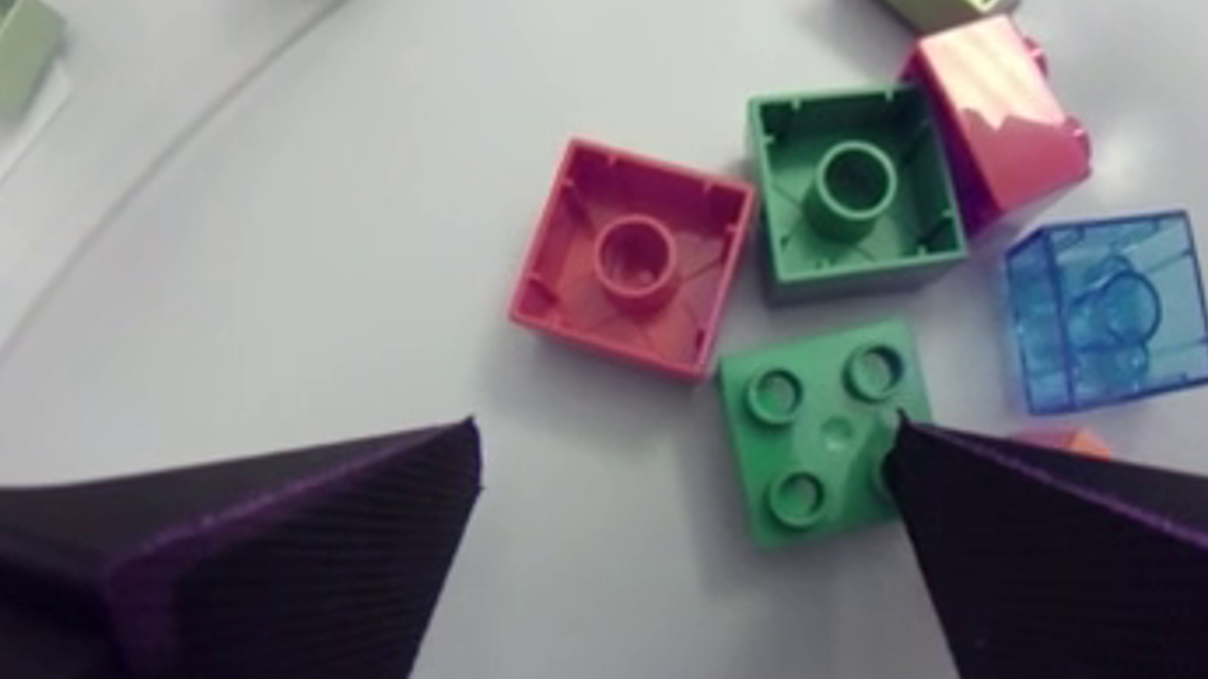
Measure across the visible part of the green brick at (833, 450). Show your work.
True span: about 3.1 cm
Edges: (811, 338), (850, 531)
Span in pixels = sqrt((850 - 811)^2 + (531 - 338)^2) = 197 px
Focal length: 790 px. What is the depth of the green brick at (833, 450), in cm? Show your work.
Depth = focal length * true span / span in pixels = 790 * 3.1 / 197 = 12.4 cm
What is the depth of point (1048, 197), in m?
0.122
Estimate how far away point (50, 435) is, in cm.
13.9
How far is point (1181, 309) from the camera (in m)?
0.121
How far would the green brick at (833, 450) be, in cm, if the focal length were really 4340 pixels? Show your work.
Depth = focal length * true span / span in pixels = 4340 * 3.1 / 197 = 68.3 cm
